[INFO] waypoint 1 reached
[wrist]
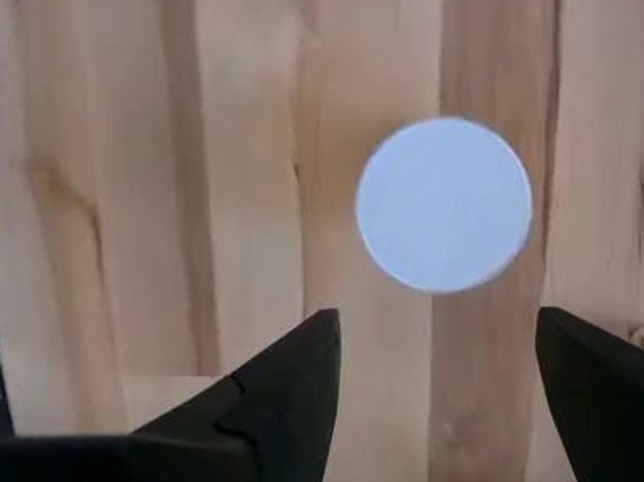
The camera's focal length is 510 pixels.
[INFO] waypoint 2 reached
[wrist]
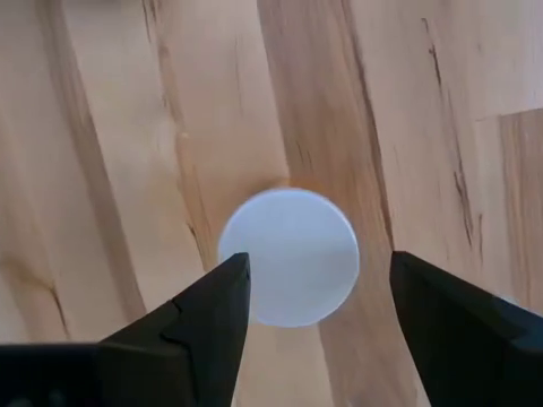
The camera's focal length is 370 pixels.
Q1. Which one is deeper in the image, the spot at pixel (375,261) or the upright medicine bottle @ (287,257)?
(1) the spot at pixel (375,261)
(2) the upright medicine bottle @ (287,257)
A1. (1)

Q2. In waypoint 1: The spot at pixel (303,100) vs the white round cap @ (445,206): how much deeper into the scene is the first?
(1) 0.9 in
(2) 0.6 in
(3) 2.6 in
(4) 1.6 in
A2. (3)

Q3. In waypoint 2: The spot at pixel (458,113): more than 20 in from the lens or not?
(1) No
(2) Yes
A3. (1)

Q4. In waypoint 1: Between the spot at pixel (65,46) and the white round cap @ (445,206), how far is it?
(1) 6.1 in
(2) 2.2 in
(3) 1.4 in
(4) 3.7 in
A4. (1)

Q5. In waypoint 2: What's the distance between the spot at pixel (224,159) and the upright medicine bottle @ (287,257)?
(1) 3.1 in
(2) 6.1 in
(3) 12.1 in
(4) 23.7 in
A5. (1)

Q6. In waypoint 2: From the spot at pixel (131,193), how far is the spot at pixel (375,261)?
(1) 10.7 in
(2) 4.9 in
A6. (2)

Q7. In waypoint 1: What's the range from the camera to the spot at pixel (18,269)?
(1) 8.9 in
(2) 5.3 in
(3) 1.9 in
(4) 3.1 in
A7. (1)

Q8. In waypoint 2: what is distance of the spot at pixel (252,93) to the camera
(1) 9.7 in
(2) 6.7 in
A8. (2)

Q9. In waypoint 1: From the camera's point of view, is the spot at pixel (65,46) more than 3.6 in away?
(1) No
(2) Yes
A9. (2)

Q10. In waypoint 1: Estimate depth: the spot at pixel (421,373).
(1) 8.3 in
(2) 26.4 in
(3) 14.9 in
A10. (1)

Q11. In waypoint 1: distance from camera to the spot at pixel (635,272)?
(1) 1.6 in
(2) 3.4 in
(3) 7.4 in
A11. (3)

